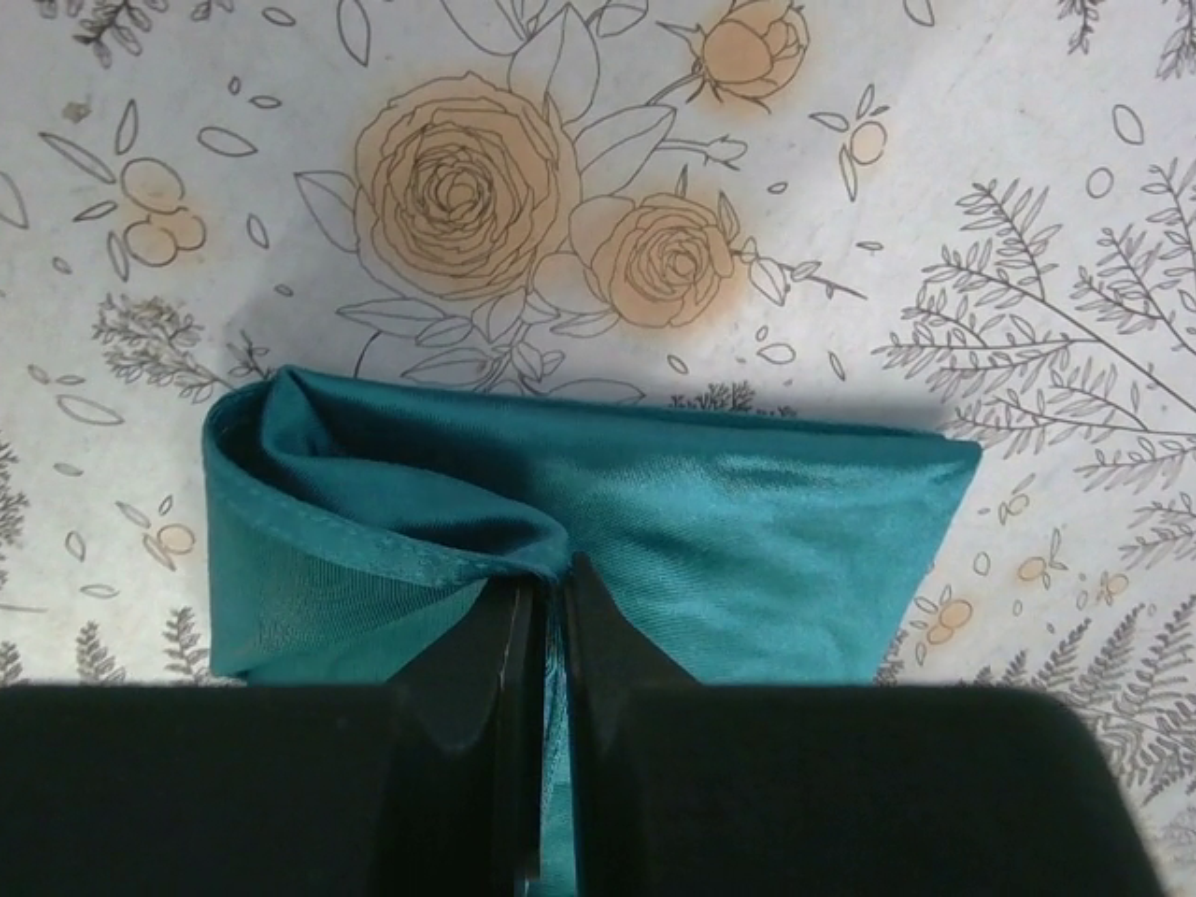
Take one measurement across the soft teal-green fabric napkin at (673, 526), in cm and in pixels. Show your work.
Physical size ≈ 16.1 cm
Endpoints: (210, 526), (946, 526)
Size in the image = 946 - 210 = 736 px
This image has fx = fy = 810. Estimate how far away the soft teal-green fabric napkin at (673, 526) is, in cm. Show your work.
Distance from the camera = focal length · physical size / size in the image = 810 · 16.1 / 736 = 17.7 cm
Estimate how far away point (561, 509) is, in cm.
16.6
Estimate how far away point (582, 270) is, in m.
0.154
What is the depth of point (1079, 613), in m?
0.238
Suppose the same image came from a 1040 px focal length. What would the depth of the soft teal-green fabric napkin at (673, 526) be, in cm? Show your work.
Distance from the camera = focal length · physical size / size in the image = 1040 · 16.1 / 736 = 22.8 cm
